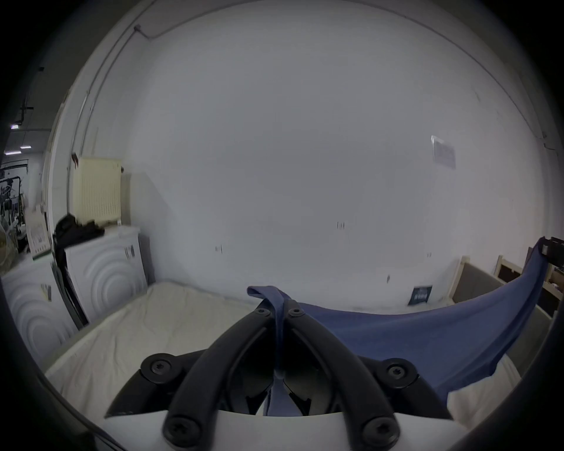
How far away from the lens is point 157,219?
92.5 cm

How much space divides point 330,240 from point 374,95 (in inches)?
32.87

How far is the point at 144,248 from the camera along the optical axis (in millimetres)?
989

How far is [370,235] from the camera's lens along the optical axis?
2.512 feet

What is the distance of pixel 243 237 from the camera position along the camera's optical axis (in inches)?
33.45

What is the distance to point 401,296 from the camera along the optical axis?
2.591ft

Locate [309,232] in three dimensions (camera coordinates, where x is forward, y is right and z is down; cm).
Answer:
(80.0, 12.9, 2.8)

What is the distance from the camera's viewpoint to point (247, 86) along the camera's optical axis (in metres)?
0.702

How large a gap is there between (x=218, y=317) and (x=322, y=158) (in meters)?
0.888

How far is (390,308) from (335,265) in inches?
19.15

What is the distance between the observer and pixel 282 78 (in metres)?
0.672

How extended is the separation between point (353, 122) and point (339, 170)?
270 mm

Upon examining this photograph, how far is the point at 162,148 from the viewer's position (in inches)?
32.96

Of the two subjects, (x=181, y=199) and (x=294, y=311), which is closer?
(x=294, y=311)

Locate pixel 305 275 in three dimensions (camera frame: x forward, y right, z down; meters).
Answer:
(0.838, 0.119, 0.255)

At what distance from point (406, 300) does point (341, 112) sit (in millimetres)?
1137

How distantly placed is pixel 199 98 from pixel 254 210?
797 mm

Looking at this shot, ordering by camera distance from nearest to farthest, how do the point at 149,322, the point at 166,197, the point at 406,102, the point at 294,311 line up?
the point at 294,311
the point at 149,322
the point at 406,102
the point at 166,197

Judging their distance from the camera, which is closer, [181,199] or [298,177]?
[298,177]

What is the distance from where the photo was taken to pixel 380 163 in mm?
697

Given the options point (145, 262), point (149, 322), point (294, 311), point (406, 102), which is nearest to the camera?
point (294, 311)

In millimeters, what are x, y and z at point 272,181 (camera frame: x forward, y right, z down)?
(781, -48, -214)

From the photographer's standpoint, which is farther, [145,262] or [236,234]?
[145,262]
